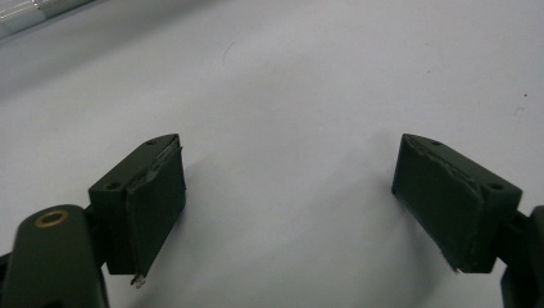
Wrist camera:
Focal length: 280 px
What's the depth of the surface at [376, 170] in this frame, in millimeters? Leave out the unit. -> 108
Estimate depth: the surface at [131, 126]. Measure in millimeters. Leave out the unit. -> 115
Distance of the surface at [399, 222] from the lens, in millimeters? Leave out the unit. -> 99
What's the distance from my viewpoint to the surface at [286, 294], in millimeters? Leave out the unit. -> 89
Say the depth of the surface at [279, 107]. Measure in millimeters. Leave out the unit. -> 120
